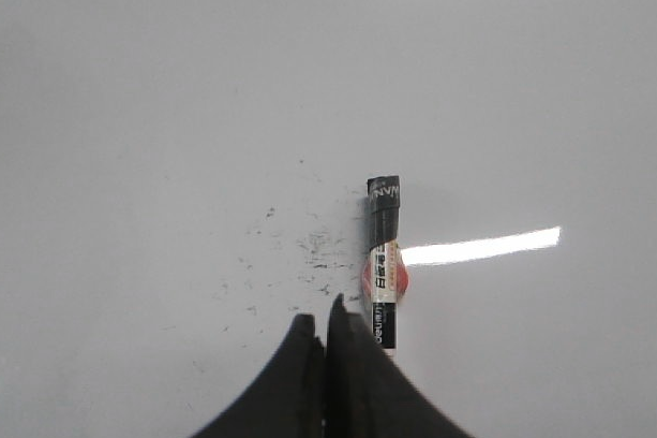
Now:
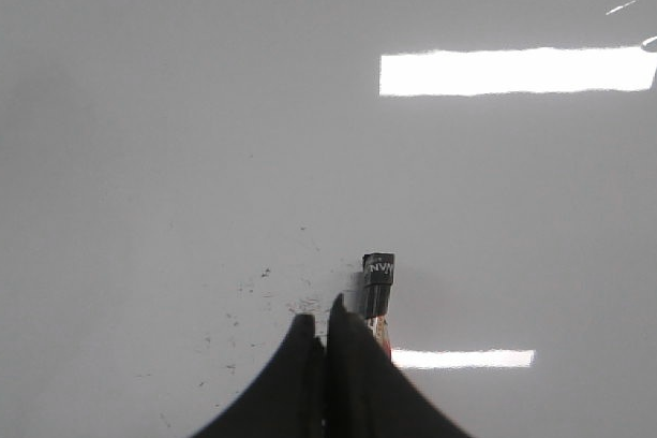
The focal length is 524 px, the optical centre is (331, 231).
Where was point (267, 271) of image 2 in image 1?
[272, 210]
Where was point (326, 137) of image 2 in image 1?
[311, 58]
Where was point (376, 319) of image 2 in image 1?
[387, 244]
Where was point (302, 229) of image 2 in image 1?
[301, 161]
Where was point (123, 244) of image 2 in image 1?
[124, 203]
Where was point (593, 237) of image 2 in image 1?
[609, 124]
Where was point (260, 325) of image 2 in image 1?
[274, 265]
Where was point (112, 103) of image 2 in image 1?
[81, 56]
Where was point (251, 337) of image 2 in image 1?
[266, 278]
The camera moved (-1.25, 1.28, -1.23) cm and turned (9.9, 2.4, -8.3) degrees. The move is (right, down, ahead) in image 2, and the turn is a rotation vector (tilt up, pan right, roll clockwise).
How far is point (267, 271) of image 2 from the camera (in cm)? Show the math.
In image 1: (272, 210)
Lens distortion: small
Without the rotation = (272, 210) rotated by (-9.9, -2.4, 8.3) degrees = (246, 291)
Shift in x = 246 − 267 = -21 px
Pixels from centre = 246 − 331 = -85 px
Depth = (focal length × move right − pixels from centre × move ahead) / shift = (524 × (-1.25) − (-85) × (-1.23)) / (-21) = (-655 − 104.55) / (-21) = -759.55 / (-21) = 36.2 cm
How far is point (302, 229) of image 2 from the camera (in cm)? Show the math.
In image 1: (301, 161)
Lens distortion: small
Without the rotation = (301, 161) rotated by (-9.9, -2.4, 8.3) degrees = (283, 246)
Shift in x = 283 − 302 = -19 px
Pixels from centre = 283 − 331 = -48 px
Depth = (focal length × move right − pixels from centre × move ahead) / shift = (524 × (-1.25) − (-48) × (-1.23)) / (-19) = (-655 − 59.04) / (-19) = -714.04 / (-19) = 37.6 cm
